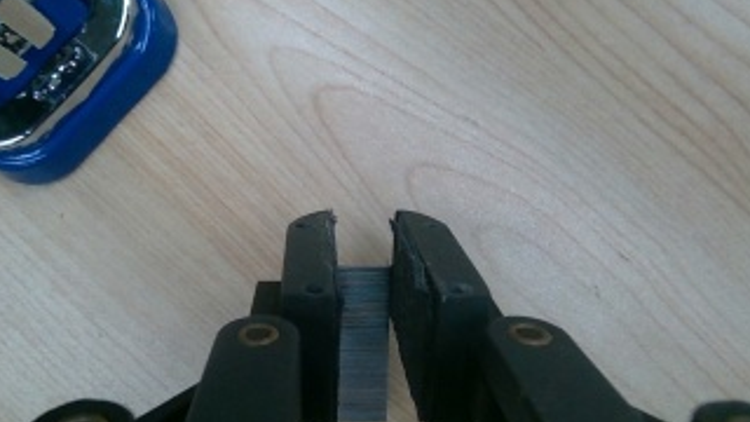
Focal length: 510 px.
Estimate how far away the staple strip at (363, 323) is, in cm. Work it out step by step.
Physical size ~ 2.8 cm
Edge pixels: (363, 268), (363, 420)
Apparent size = 420 - 268 = 152 px
Distance from the camera = focal length * physical size / apparent size = 510 * 2.8 / 152 = 9.4 cm
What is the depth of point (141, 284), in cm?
12.4
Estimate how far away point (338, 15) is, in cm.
12.7
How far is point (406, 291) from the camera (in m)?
0.087
